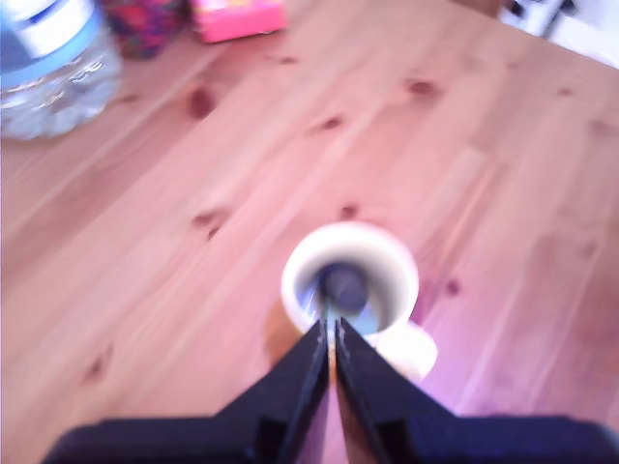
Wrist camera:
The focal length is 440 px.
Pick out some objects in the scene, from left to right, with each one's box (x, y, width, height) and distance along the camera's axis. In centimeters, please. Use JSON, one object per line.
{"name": "clear plastic bottle", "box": [0, 0, 122, 140], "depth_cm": 36.2}
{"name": "dark multicolored package", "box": [100, 0, 87, 59], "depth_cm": 43.3}
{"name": "pink box", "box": [192, 0, 93, 43], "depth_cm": 45.4}
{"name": "white mug", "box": [280, 222, 157, 158], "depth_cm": 28.6}
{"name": "dark blue round object", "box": [319, 262, 49, 49], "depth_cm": 31.1}

